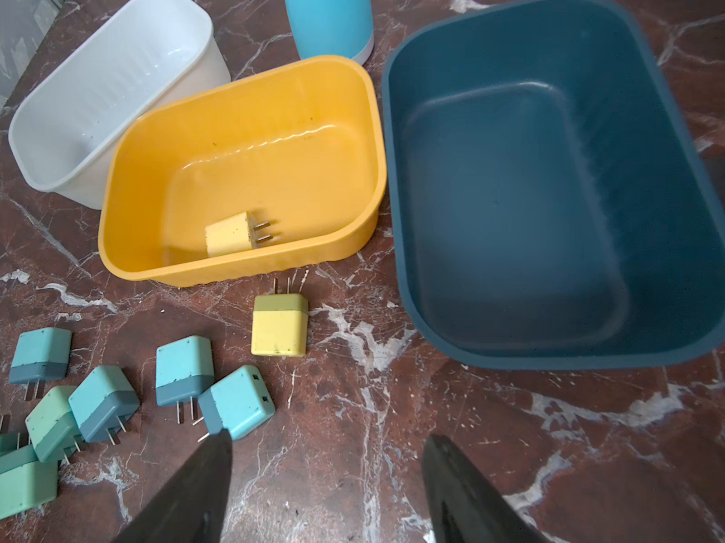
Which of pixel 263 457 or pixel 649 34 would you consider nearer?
pixel 263 457

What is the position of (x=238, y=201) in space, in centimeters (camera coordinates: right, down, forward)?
(-12.8, -6.7, 29.9)

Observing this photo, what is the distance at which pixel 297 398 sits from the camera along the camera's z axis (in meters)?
0.240

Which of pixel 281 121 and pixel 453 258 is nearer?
pixel 453 258

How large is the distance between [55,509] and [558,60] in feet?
1.825

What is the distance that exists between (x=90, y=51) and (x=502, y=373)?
53.0 cm

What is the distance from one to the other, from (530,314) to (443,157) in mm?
141

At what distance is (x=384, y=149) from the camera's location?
22.1 cm

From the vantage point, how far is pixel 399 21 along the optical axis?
34.7cm

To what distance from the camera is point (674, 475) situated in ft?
0.673

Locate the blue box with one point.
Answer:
[559, 357]

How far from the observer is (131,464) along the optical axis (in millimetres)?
239

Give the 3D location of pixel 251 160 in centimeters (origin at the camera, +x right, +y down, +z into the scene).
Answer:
(-12.0, -11.0, 31.3)

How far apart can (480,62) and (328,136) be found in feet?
0.470

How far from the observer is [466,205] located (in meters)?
0.267

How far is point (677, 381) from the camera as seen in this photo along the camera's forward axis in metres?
0.220

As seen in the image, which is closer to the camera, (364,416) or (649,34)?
(364,416)

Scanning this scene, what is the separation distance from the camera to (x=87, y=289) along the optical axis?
297mm
